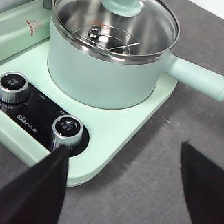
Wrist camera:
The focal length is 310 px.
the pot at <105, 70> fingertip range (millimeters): 222
